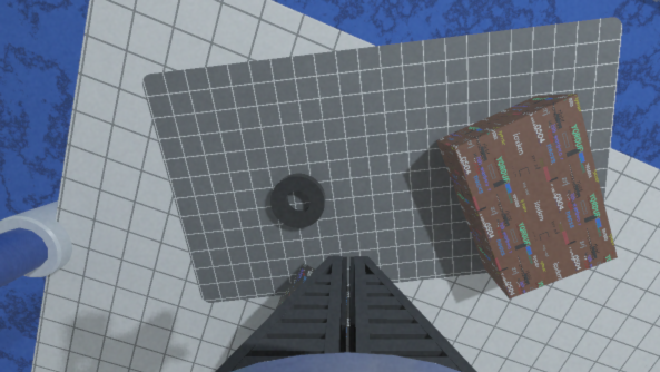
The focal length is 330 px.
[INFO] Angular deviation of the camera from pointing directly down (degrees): 14
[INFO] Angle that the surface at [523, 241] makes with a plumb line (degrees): 90
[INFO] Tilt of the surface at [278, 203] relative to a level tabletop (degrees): 0
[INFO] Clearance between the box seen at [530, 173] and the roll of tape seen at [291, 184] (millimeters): 161
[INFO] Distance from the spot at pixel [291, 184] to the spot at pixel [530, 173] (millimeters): 281
